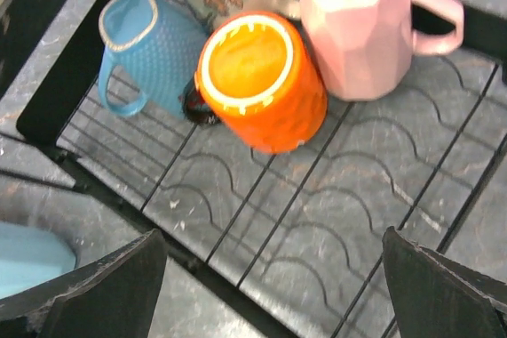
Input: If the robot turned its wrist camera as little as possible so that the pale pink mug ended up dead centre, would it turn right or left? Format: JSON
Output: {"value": "right"}
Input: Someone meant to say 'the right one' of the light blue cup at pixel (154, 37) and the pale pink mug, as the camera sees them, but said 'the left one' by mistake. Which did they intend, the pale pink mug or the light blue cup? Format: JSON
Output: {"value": "the pale pink mug"}
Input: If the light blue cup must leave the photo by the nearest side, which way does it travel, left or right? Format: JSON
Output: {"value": "left"}
